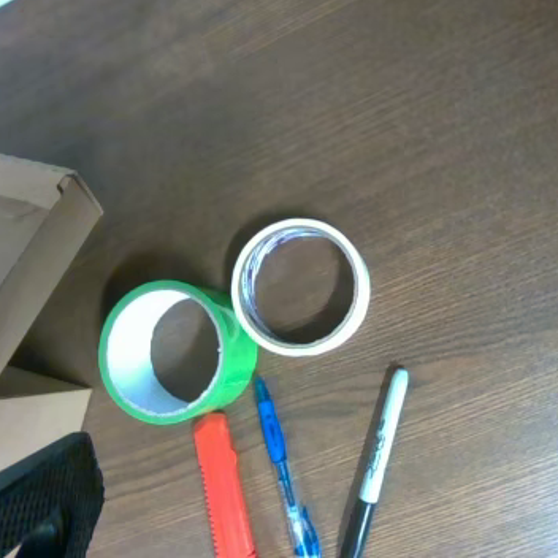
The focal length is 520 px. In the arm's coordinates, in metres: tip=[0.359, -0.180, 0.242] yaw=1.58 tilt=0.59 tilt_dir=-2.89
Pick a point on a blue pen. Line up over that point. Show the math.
Blue pen: at (298, 520)
Where the gripper would land: (410, 376)
Gap right in the image ≈ -0.073 m
Gap up in the image ≈ -0.094 m
Image right, in the arm's axes = (cos(yaw), sin(yaw)) = (cos(1.58), sin(1.58)) = (-0.009, 1.000)
Image up, in the arm's axes = (-sin(yaw), cos(yaw)) = (-1.000, -0.009)
Move = gap right × image right + gap up × image up = -0.073 × (-0.009, 1.000) + (-0.094) × (-1.000, -0.009) = (0.095, -0.072) m
Goal = tip + move = (0.359, -0.180) + (0.095, -0.072) = (0.454, -0.252) m
Distance to move = √(0.095² + (-0.072)²) = 0.119 m
Lined up already (within 0.02 m)? 0.119 ≥ 0.02, so no
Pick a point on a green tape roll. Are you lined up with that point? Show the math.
Green tape roll: at (137, 390)
Where the gripper would land: (410, 376)
Gap right in the image ≈ -0.177 m
Gap up in the image ≈ -0.010 m
Image right, in the arm's axes = (cos(yaw), sin(yaw)) = (cos(1.58), sin(1.58)) = (-0.009, 1.000)
Image up, in the arm's axes = (-sin(yaw), cos(yaw)) = (-1.000, -0.009)
Move = gap right × image right + gap up × image up = -0.177 × (-0.009, 1.000) + (-0.010) × (-1.000, -0.009) = (0.012, -0.177) m
Goal = tip + move = (0.359, -0.180) + (0.012, -0.177) = (0.371, -0.357) m
Distance to move = √(0.012² + (-0.177)²) = 0.177 m
Lined up (within 0.02 m)? 0.177 ≥ 0.02, so no
